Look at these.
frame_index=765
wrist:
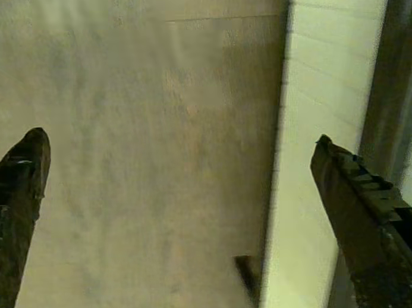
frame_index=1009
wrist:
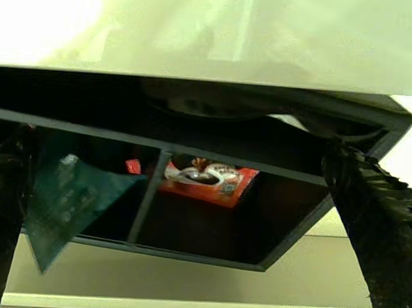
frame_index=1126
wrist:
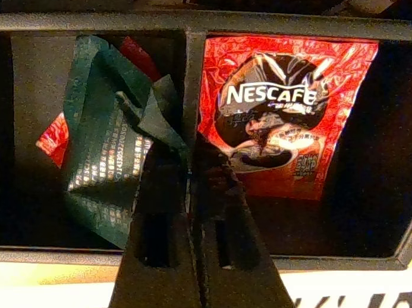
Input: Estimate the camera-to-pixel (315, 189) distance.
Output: About 21.0 cm.
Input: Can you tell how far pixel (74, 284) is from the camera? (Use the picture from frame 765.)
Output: About 53.4 cm.
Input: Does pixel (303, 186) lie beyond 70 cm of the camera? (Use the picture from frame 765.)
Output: No.
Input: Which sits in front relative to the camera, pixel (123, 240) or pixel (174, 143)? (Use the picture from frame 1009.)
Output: Pixel (174, 143).
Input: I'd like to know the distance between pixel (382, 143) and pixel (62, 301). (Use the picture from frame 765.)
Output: About 50.4 cm.
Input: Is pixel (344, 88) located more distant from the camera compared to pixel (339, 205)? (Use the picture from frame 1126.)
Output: No.
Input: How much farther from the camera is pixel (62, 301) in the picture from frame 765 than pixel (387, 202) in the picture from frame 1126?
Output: 35.5 cm.
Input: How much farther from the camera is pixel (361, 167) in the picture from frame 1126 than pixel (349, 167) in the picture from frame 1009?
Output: 7.4 cm.
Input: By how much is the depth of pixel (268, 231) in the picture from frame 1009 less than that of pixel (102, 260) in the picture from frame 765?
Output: 31.1 cm.
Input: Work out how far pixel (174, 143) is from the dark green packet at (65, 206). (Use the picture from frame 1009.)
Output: About 6.2 cm.
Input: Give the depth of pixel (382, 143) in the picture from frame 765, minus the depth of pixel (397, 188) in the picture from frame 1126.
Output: 3.4 cm.
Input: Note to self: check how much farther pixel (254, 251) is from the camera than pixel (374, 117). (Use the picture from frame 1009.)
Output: About 7.8 cm.
